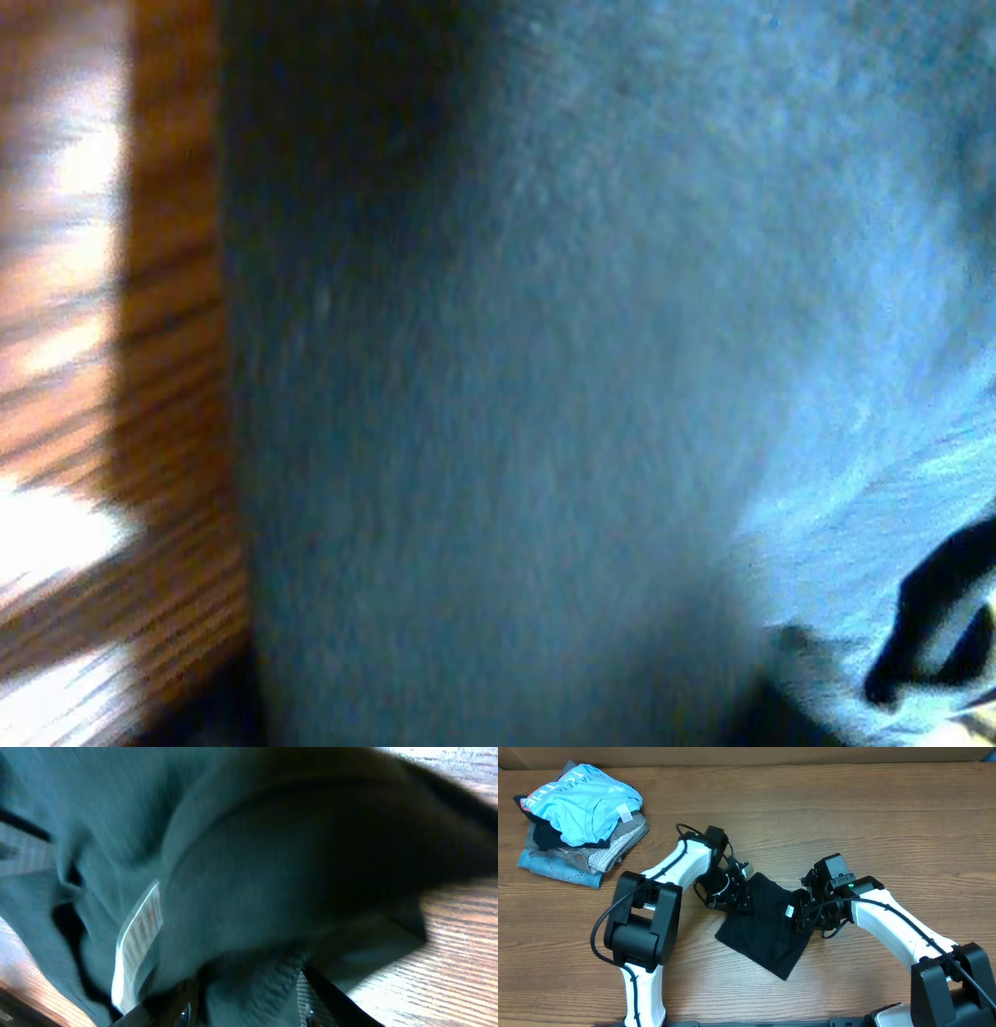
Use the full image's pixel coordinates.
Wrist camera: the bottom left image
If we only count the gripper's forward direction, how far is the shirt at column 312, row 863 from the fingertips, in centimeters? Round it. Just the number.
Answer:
3
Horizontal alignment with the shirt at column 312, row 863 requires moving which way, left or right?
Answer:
right
